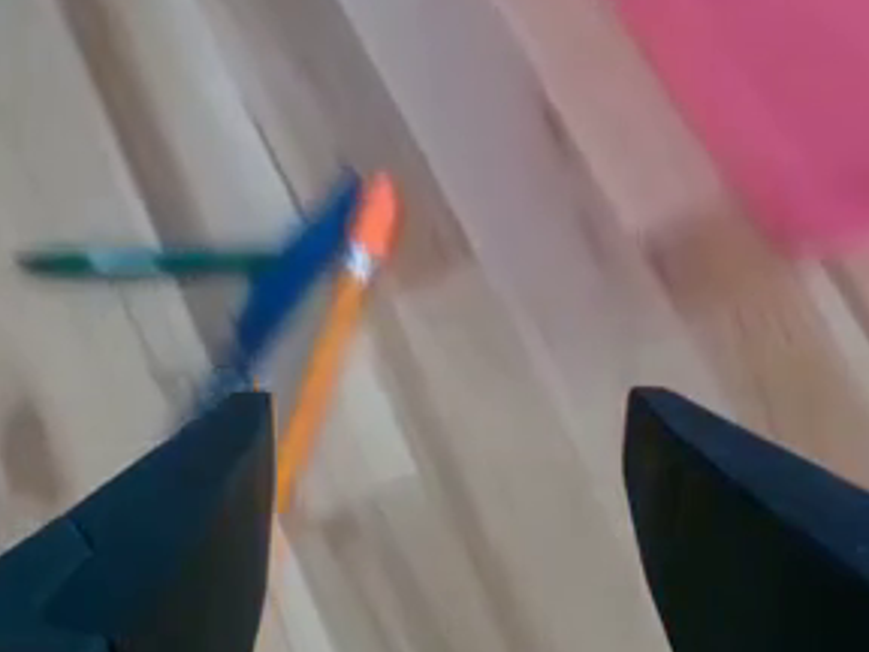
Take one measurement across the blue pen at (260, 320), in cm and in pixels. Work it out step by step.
Real span ≈ 8.6 cm
Edge pixels: (200, 405), (361, 179)
Span in the image = √((361 − 200)² + (405 − 179)²) = 277 px
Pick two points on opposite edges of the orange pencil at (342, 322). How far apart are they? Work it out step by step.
Real span ≈ 10.6 cm
Edge pixels: (279, 511), (391, 179)
Span in the image = √((391 − 279)² + (511 − 179)²) = 350 px
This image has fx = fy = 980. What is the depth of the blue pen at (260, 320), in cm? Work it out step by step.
Depth = focal length × real span / span in the image = 980 × 8.6 / 277 = 30.4 cm
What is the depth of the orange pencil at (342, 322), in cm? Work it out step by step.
Depth = focal length × real span / span in the image = 980 × 10.6 / 350 = 29.7 cm
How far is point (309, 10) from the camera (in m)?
0.329
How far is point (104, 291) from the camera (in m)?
0.315
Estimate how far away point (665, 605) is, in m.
0.096
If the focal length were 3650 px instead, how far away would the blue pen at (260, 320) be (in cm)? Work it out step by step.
Depth = focal length × real span / span in the image = 3650 × 8.6 / 277 = 113.3 cm
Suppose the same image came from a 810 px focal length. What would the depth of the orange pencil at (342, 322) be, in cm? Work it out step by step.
Depth = focal length × real span / span in the image = 810 × 10.6 / 350 = 24.5 cm
